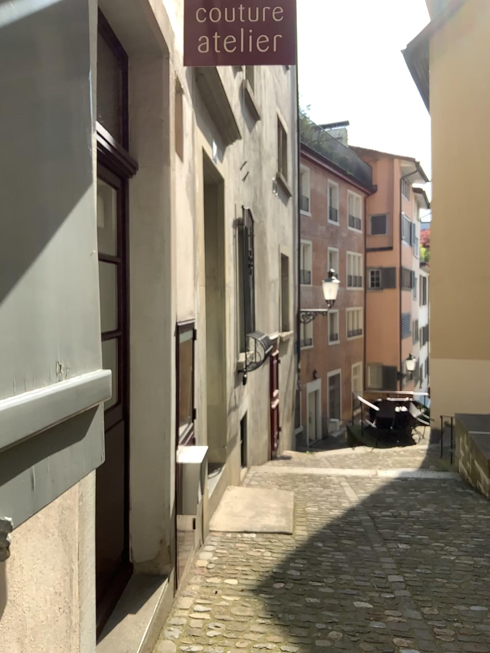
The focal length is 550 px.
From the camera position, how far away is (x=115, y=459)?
9.21ft

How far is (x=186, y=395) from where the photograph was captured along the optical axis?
3.59m

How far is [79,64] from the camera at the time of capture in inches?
49.9

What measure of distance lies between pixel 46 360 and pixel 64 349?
74 millimetres

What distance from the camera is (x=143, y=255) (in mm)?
2822

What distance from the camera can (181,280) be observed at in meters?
3.13

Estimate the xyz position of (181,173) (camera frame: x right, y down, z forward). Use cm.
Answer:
(-38, -88, 318)

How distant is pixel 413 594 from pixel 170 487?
1.55 meters

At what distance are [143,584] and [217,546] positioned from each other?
3.78 feet

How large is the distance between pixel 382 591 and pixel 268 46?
9.67ft

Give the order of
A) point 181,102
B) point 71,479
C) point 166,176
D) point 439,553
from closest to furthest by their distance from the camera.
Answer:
1. point 71,479
2. point 166,176
3. point 181,102
4. point 439,553

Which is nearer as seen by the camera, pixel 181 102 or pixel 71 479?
pixel 71 479

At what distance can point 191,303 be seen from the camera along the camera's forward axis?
130 inches

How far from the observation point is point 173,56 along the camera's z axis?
9.30 ft

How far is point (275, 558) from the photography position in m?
3.62

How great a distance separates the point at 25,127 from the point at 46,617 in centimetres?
112

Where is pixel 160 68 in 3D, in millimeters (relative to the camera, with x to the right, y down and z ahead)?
(-439, -1319, 2820)

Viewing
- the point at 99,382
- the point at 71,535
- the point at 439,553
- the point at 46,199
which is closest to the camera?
the point at 46,199

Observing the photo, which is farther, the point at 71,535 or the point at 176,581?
the point at 176,581

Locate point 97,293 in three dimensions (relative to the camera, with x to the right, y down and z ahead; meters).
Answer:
(-0.37, -0.08, 1.36)

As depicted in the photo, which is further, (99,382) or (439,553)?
(439,553)

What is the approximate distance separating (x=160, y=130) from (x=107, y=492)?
1877mm

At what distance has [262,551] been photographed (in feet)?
12.3
